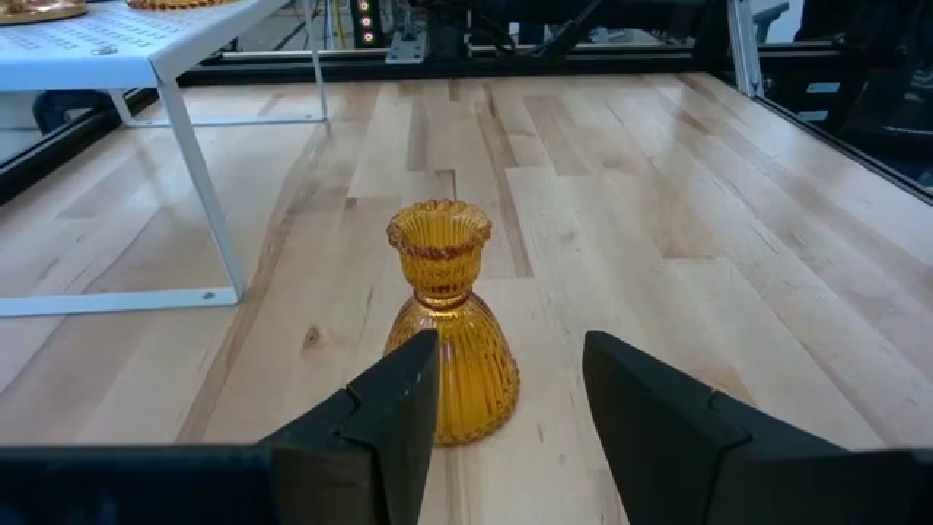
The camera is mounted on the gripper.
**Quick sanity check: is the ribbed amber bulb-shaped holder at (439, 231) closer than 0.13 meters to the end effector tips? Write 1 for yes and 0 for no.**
1

